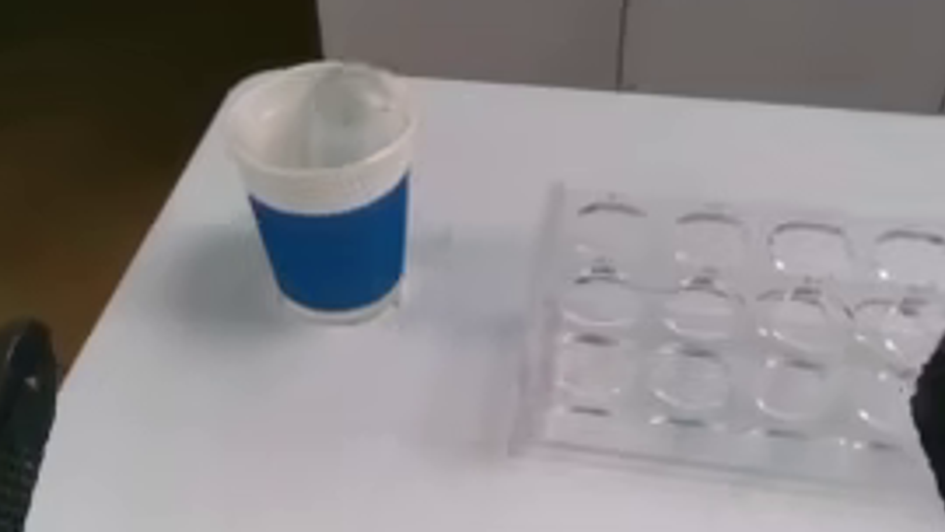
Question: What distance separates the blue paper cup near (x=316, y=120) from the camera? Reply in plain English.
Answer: From the lens, the blue paper cup near (x=316, y=120) is about 18.9 inches away.

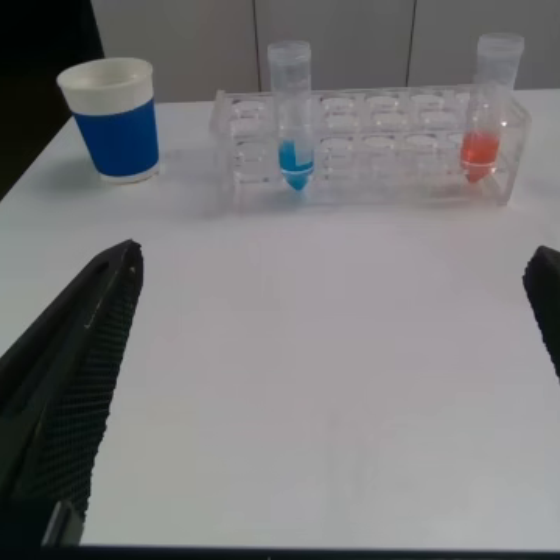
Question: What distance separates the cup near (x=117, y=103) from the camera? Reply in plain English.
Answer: From the lens, the cup near (x=117, y=103) is about 16.1 inches away.

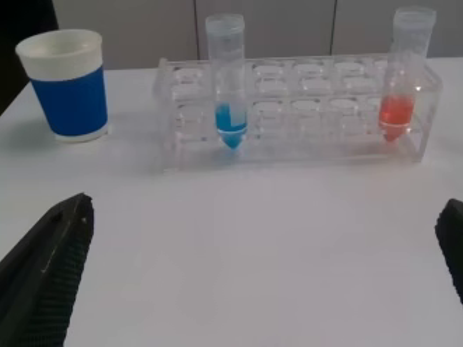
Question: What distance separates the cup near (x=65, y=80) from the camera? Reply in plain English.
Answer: From the lens, the cup near (x=65, y=80) is about 16.3 inches away.

